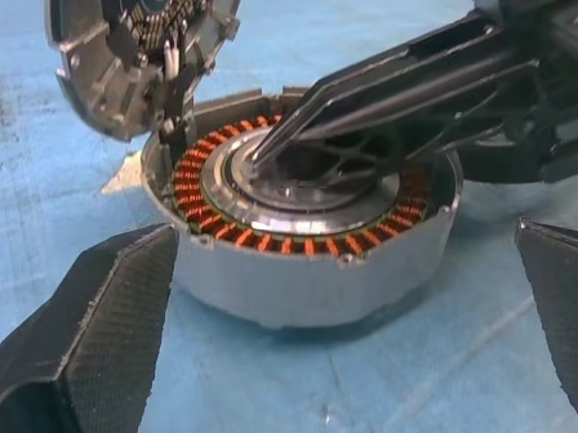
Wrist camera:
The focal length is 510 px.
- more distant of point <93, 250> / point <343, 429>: Point <343, 429>
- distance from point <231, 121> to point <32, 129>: 0.11 meters
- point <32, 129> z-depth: 0.22 meters
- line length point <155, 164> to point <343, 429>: 0.09 meters
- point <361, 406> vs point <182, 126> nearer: Point <361, 406>
